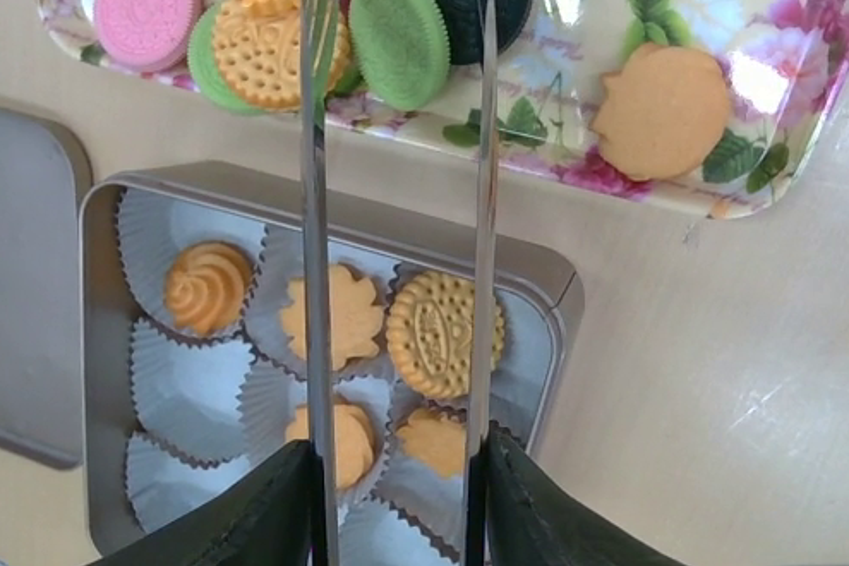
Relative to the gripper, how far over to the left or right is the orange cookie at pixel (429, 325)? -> right 0.3 inches
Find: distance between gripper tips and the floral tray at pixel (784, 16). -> about 7.1 inches
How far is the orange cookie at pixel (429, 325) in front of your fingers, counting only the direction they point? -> about 3.5 inches
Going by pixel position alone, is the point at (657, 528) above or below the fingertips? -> below
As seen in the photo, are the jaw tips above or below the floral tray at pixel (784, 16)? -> below
